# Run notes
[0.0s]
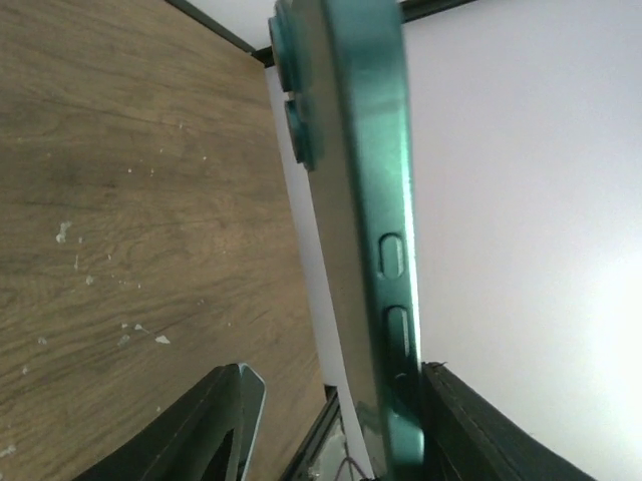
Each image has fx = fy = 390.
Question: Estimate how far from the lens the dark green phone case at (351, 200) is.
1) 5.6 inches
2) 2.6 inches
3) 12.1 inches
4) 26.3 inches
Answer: 2

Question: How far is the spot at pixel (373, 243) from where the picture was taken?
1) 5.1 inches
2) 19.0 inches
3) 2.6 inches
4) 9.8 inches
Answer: 3

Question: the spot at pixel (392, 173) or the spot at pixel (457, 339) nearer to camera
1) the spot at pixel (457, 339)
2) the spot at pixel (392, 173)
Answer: 2

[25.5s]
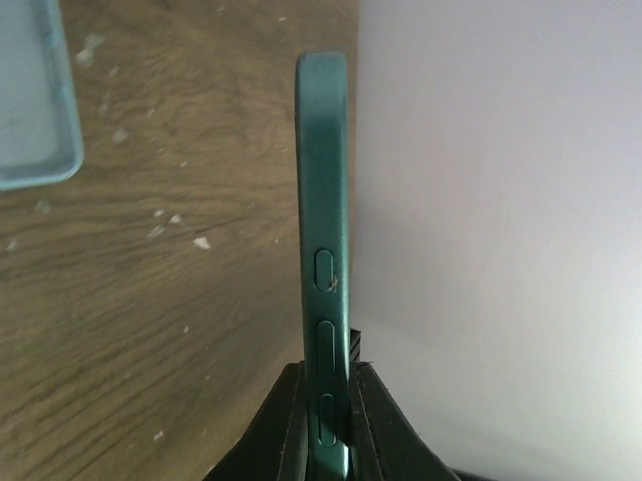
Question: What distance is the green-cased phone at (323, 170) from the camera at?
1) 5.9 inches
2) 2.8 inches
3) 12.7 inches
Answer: 2

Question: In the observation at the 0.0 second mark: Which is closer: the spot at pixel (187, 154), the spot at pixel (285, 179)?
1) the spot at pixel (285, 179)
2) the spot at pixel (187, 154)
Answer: 2

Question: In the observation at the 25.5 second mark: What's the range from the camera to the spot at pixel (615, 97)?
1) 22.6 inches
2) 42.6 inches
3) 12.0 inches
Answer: 1

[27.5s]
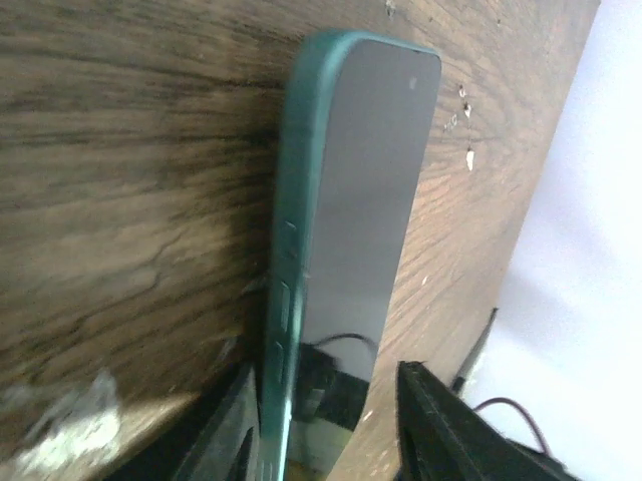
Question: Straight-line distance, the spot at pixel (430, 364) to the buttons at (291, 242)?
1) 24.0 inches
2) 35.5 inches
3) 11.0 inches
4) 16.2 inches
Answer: 3

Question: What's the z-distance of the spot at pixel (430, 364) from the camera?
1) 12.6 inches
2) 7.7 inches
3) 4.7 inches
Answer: 1

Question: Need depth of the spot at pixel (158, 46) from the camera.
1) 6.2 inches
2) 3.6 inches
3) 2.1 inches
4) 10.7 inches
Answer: 3

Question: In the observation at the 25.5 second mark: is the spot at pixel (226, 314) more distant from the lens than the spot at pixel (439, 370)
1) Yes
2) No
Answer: 2

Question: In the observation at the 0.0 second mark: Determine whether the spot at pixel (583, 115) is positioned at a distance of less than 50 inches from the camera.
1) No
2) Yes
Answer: 2

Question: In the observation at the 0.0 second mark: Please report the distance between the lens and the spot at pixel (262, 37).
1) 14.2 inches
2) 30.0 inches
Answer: 2

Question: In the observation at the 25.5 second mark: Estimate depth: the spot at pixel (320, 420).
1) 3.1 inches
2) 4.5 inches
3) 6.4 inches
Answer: 1

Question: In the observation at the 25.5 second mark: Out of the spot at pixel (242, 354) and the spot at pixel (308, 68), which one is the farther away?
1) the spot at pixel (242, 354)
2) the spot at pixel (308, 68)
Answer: 1

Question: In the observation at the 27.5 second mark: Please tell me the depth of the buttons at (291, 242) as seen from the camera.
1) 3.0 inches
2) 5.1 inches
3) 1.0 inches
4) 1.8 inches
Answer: 1

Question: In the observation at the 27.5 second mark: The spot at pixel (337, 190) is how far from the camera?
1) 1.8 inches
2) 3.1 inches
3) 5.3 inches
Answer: 2

